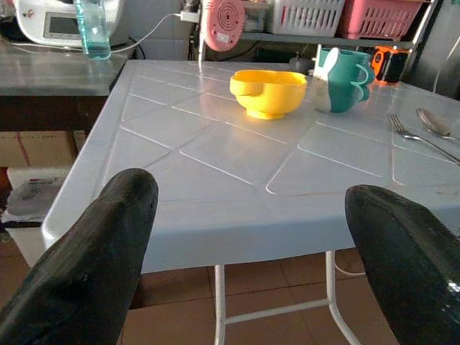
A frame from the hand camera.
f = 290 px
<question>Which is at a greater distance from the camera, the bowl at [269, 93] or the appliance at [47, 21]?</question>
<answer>appliance</answer>
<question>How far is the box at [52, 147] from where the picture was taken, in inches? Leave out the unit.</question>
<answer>40.4</answer>
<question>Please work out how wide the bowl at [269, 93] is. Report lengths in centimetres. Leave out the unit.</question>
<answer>10.1</answer>
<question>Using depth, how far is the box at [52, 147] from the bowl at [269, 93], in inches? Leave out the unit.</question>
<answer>37.0</answer>
